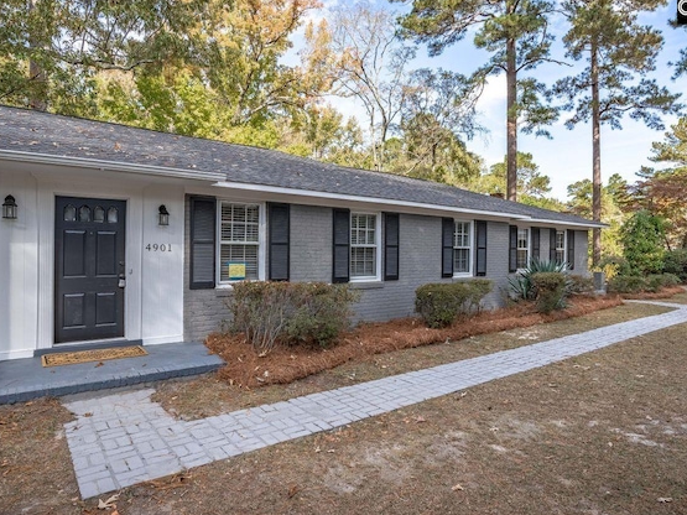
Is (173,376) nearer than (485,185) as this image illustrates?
Yes

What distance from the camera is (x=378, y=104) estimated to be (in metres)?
24.1

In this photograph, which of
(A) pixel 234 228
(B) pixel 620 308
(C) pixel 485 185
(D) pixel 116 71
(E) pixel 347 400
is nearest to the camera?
(E) pixel 347 400

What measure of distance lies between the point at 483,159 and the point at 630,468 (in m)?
29.8

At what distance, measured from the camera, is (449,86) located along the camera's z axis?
22.4 m

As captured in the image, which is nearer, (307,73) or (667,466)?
(667,466)

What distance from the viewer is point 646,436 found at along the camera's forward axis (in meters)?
3.76

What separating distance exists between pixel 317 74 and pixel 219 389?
20474 millimetres

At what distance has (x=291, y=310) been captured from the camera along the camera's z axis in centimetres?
616

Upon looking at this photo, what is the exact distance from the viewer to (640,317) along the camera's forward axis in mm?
10467

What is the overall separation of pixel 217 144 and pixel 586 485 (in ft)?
29.5

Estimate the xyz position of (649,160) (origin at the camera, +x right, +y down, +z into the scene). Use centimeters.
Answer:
(2062, -655, 2782)

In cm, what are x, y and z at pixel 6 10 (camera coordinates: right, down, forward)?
(-884, -648, 1069)

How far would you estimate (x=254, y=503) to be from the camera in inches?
105

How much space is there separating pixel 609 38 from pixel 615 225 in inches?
643

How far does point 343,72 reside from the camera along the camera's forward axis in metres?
22.8

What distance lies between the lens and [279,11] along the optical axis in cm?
2026

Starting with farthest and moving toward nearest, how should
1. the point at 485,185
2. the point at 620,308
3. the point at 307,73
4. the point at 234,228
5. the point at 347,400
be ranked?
the point at 485,185 > the point at 307,73 > the point at 620,308 > the point at 234,228 > the point at 347,400

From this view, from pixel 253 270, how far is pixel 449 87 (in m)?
19.5

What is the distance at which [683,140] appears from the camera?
2704cm

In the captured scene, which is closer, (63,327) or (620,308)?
(63,327)

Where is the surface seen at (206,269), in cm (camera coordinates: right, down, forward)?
(-216, 19, 642)

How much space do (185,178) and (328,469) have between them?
172 inches
